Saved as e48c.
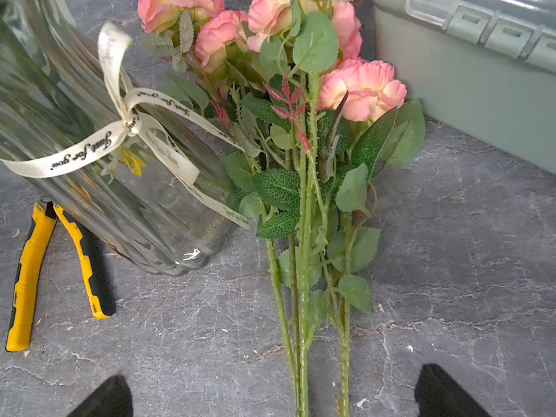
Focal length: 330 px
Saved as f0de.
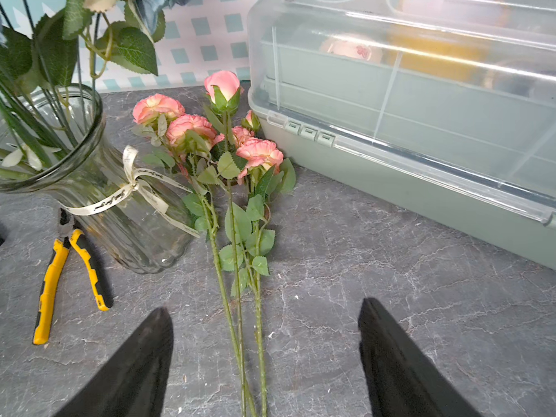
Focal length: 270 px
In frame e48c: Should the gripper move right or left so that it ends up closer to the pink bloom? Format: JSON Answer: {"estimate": "right"}
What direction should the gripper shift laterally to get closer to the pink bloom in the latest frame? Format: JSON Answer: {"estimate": "left"}
